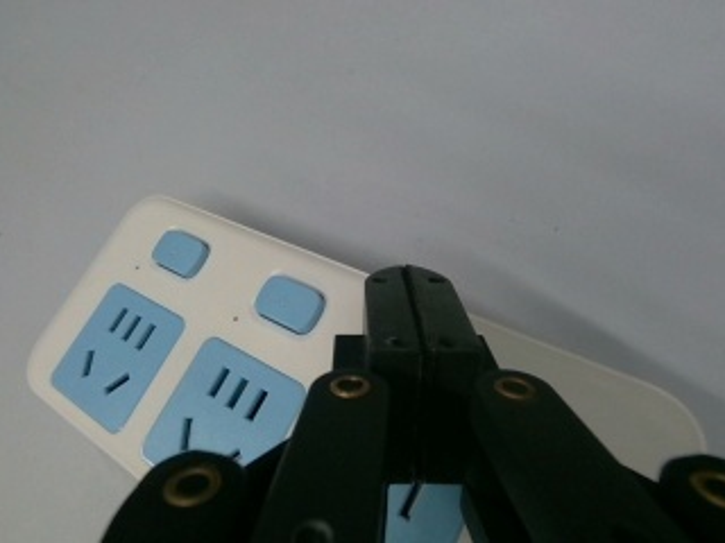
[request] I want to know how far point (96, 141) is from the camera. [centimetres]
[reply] 23.0 cm.
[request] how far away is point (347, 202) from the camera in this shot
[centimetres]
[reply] 16.9 cm.
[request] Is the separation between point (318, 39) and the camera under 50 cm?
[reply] Yep.
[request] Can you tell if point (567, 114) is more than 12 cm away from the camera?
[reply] Yep.
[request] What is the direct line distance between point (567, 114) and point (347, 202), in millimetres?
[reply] 76 mm.
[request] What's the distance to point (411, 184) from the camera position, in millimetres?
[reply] 164 mm.
